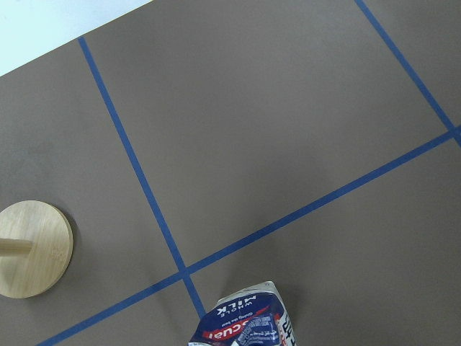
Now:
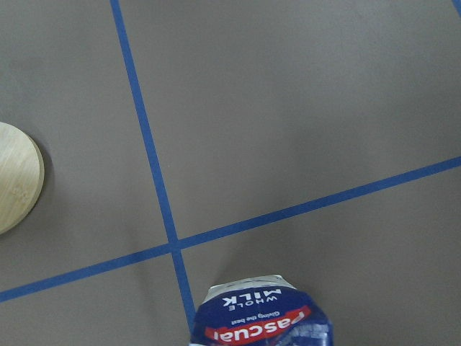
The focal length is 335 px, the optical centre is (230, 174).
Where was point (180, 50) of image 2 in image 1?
[160, 113]
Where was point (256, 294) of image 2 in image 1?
[239, 302]
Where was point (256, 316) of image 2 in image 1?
[237, 318]
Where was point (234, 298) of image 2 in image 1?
[224, 307]
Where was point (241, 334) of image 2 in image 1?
[227, 331]
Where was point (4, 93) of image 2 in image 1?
[29, 175]
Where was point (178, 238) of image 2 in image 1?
[186, 266]
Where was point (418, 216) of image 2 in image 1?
[374, 212]
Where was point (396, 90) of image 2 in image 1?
[339, 111]
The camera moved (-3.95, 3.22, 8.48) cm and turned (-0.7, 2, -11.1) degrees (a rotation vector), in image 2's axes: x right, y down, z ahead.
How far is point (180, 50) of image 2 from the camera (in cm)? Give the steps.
Match in image 1: (160, 113)
Lens distortion: small
Corrected for the turn = (160, 113) rotated by (0.7, -2, 11.1) degrees = (161, 95)
Disparity in y = 95 − 50 = 45 px
Pixels from centre = 95 − 174 = -79 px
Depth = (focal length × move down − pixels from centre × move ahead) ÷ disparity = (335 × 3.22 − (-79) × 8.48) ÷ 45 = (1078.7 − (-669.92)) ÷ 45 = 1748.62 ÷ 45 = 38.9 cm
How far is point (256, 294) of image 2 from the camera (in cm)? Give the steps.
Match in image 1: (239, 302)
Lens distortion: small
Corrected for the turn = (239, 302) rotated by (0.7, -2, 11.1) degrees = (203, 296)
Disparity in x = 203 − 256 = -53 px
Pixels from centre = 203 − 230 = -27 px
Depth = (focal length × move right − pixels from centre × move ahead) ÷ disparity = (335 × (-3.95) − (-27) × 8.48) ÷ (-53) = (-1323.25 − (-228.96)) ÷ (-53) = -1094.29 ÷ (-53) = 20.6 cm
